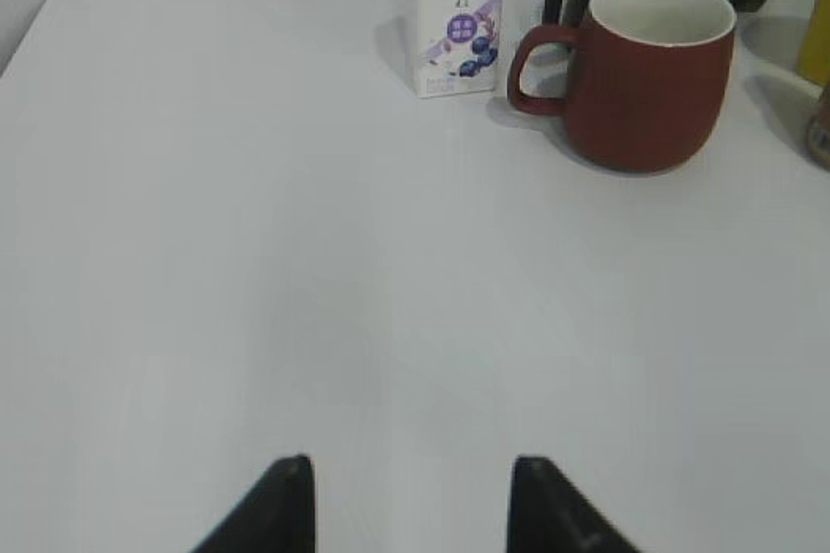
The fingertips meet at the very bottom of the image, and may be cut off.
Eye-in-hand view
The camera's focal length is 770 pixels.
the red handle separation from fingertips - 15.1 in
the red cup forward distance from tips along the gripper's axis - 13.3 in
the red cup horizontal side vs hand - right
